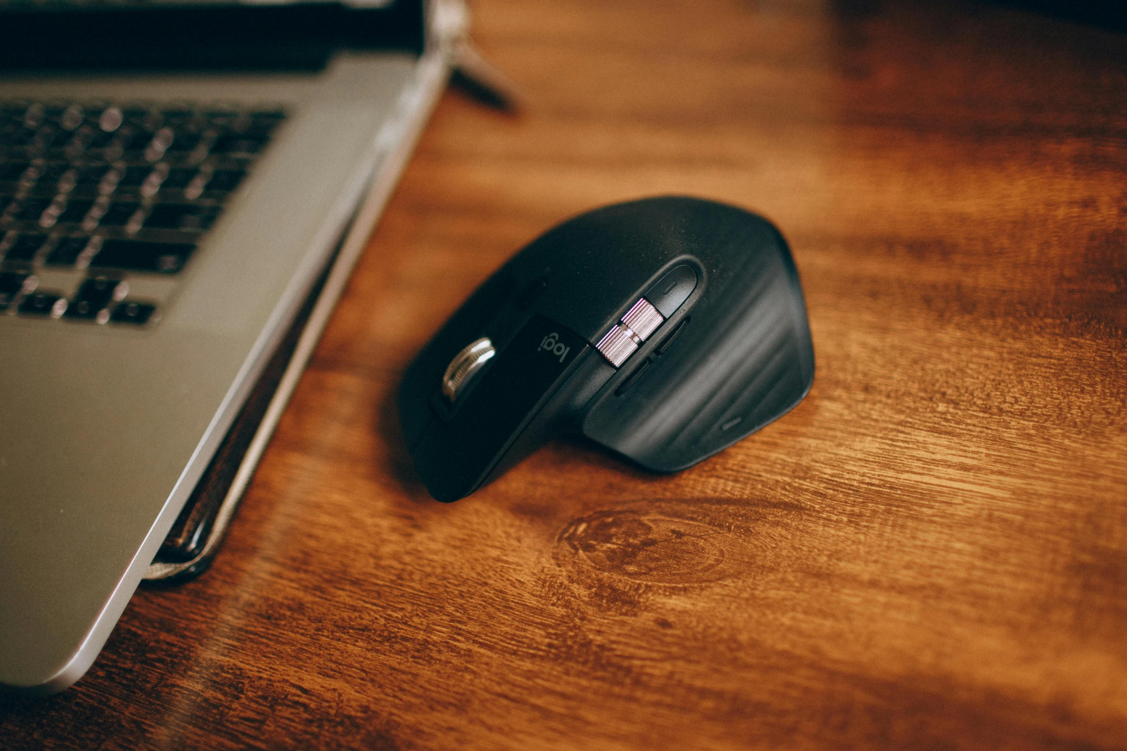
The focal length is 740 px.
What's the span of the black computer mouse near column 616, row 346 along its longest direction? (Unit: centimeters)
12
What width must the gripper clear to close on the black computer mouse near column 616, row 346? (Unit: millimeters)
75
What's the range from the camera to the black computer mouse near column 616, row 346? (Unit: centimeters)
20
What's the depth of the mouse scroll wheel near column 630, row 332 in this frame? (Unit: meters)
0.20
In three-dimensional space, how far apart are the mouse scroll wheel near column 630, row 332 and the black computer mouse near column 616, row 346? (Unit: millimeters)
6
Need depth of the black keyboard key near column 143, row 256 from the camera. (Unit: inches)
10
